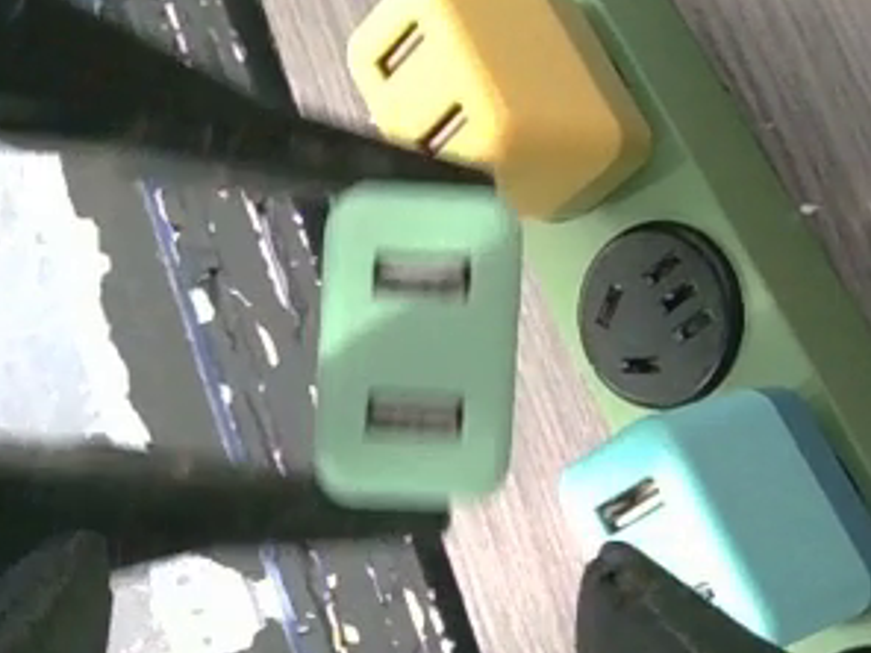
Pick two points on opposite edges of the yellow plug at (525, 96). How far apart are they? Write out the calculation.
True size ≈ 5.6 cm
Edge pixels: (377, 9), (641, 164)
Size in the image = sqrt((641 - 377)^2 + (164 - 9)^2) = 306 px
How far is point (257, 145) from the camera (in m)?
0.162
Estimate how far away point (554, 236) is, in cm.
26.3
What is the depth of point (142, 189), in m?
0.415
